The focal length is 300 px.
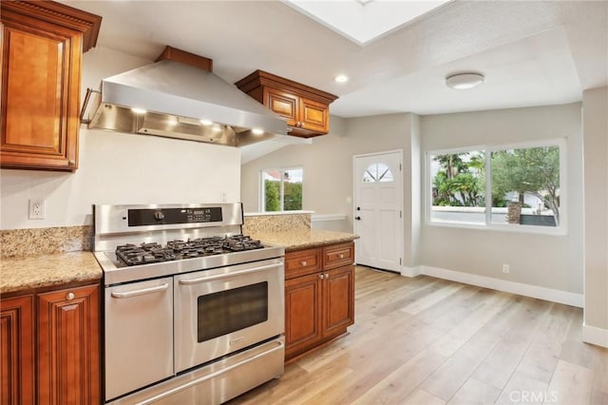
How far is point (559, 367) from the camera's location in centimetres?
228

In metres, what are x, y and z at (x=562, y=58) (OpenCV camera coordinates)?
(2.22, -1.23, 2.58)

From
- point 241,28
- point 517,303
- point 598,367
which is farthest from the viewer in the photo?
point 517,303

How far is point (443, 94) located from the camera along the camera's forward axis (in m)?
3.72

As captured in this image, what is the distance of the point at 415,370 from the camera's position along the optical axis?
224 centimetres

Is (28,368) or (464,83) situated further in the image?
(464,83)

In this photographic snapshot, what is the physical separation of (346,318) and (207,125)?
2011 millimetres

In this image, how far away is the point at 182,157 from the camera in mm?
2465

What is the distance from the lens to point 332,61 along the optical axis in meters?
2.36

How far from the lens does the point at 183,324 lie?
1702mm

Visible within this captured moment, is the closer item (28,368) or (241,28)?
(28,368)

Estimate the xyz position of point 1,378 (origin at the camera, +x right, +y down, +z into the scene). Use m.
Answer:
(-1.30, 0.75, 1.29)

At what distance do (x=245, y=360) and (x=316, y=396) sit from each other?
1.70 ft

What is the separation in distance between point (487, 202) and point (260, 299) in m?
3.74

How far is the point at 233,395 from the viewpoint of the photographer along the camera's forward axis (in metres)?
1.88

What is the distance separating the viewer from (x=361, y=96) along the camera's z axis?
159 inches

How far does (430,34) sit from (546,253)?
3.33m

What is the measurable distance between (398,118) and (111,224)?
13.9ft

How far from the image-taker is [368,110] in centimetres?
478

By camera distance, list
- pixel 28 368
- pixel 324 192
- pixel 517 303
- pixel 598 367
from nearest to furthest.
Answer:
pixel 28 368 → pixel 598 367 → pixel 517 303 → pixel 324 192

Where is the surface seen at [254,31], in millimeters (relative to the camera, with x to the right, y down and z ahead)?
(-318, -1089, 1926)

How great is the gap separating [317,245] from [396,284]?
2414 millimetres
